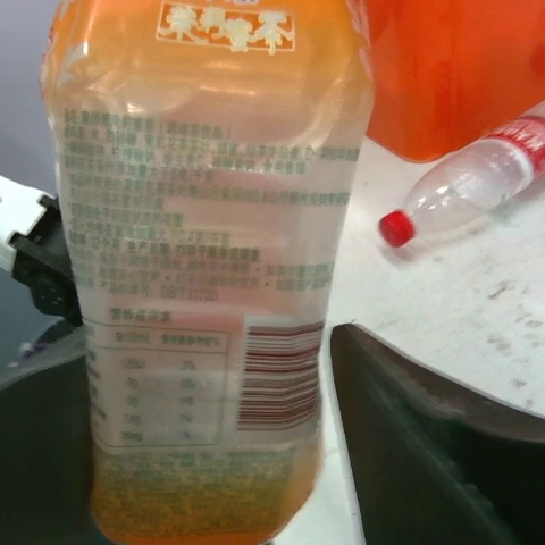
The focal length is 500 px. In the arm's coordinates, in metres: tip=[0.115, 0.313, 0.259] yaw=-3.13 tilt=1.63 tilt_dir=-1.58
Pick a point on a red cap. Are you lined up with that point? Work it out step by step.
Red cap: at (395, 226)
Spot straight below the gripper: below the picture
Error right in the picture ≈ 0.087 m
Error up in the picture ≈ 0.250 m
Picture right, in the arm's axes = (cos(yaw), sin(yaw)) = (cos(-3.13), sin(-3.13)) = (-1.000, -0.012)
Picture up, in the arm's axes = (-sin(yaw), cos(yaw)) = (0.012, -1.000)
Move = error right · picture right + error up · picture up = 0.087 · (-1.000, -0.012) + 0.250 · (0.012, -1.000) = (-0.084, -0.251) m
Target = tip + move = (0.115, 0.313) + (-0.084, -0.251) = (0.031, 0.062) m
Distance to move = √((-0.084)² + (-0.251)²) = 0.265 m
Lined up (within 0.02 m)? 0.265 ≥ 0.02, so no
